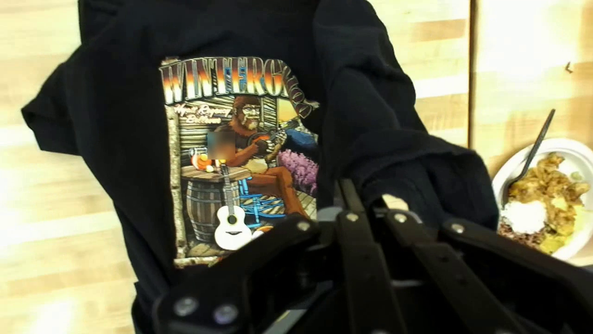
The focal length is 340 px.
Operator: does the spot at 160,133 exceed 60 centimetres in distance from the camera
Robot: No
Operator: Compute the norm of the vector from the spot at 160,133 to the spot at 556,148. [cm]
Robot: 59.3 centimetres
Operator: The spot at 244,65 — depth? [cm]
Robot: 44.9 centimetres
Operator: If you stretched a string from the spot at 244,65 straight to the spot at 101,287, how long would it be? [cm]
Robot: 38.5 centimetres
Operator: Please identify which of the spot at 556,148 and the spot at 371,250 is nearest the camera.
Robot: The spot at 371,250
